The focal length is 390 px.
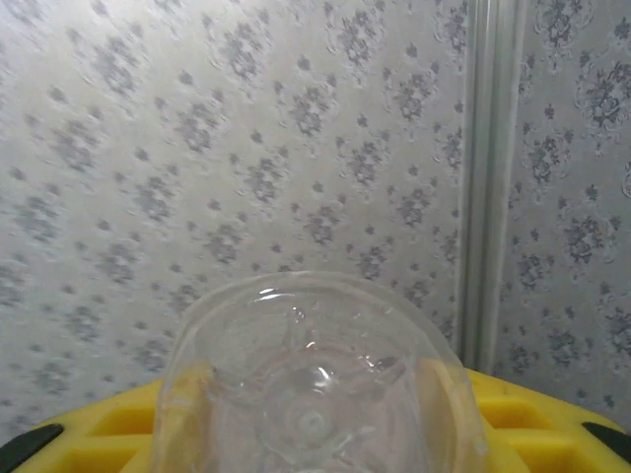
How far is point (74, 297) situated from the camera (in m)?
0.423

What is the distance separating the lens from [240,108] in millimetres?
388

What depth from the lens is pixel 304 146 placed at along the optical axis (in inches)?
16.38

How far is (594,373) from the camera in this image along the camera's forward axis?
1.233 ft

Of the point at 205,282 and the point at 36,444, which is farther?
the point at 205,282

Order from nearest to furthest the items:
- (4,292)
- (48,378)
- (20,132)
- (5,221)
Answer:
(20,132)
(5,221)
(4,292)
(48,378)

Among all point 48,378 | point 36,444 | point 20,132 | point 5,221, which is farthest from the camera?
point 48,378

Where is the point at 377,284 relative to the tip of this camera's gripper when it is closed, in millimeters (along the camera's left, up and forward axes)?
(-78, -26, 410)

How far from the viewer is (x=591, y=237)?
34.8 centimetres

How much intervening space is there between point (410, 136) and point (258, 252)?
22.0cm

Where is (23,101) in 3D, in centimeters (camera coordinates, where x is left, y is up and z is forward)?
(26.6, 12.3, 34.5)

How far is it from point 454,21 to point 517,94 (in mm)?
101

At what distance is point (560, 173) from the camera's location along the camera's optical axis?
1.207 feet

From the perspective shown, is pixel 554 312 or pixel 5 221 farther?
pixel 554 312

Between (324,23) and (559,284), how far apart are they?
1.171ft

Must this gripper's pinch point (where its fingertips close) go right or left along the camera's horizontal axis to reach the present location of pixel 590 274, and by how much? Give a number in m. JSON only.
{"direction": "right", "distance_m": 0.255}

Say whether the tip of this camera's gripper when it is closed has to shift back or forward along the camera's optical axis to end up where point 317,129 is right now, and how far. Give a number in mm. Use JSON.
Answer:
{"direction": "forward", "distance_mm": 319}

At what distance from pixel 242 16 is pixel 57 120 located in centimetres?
19.8

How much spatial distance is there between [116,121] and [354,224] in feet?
0.899

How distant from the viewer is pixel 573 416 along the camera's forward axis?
2.54 inches

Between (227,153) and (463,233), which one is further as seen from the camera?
(463,233)

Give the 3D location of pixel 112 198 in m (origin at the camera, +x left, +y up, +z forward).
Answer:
(0.210, 0.040, 0.393)

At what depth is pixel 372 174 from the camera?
0.446 meters

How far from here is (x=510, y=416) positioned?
0.234 ft

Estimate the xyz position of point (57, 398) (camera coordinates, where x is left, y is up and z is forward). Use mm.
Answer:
(318, -198, 467)

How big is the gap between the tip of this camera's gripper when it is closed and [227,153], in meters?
0.345

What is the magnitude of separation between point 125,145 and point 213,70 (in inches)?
4.47
